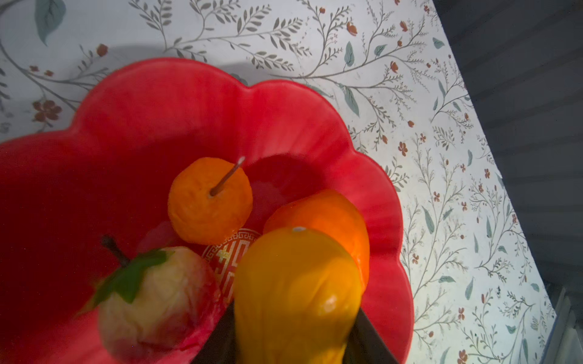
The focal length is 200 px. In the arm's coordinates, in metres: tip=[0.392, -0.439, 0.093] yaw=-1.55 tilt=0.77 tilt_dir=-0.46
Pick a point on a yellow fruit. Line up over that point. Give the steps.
Yellow fruit: at (296, 283)
Going straight down, the gripper lands at: (290, 300)
Error right in the image ≈ -0.013 m (measured in the arm's xy plane; from this camera angle, the point appears right of the landing spot)
Error up in the image ≈ 0.015 m
Image right, in the arm's axes = (cos(yaw), sin(yaw)) = (cos(-1.55), sin(-1.55)) = (0.021, -1.000)
Image up, in the arm's axes = (-sin(yaw), cos(yaw)) = (1.000, 0.021)
Move = error right × image right + error up × image up = -0.013 × (0.021, -1.000) + 0.015 × (1.000, 0.021) = (0.015, 0.013) m
Goal = tip + move = (0.392, -0.439) + (0.015, 0.013) = (0.407, -0.426) m
Length of the move = √(0.015² + 0.013²) = 0.01985 m
Lined up before moving (within 0.02 m)? 0.01985 < 0.02, so yes
